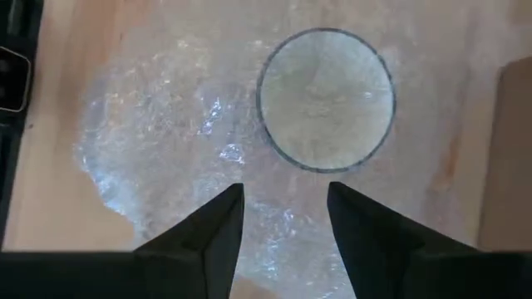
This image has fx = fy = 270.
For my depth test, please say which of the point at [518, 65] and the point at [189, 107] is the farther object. point at [518, 65]
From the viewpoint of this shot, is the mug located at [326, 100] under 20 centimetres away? no
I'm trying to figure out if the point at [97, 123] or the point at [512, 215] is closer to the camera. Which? point at [97, 123]
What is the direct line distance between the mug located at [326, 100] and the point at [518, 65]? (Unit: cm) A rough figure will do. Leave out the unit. 22
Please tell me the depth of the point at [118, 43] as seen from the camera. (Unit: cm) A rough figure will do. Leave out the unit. 23
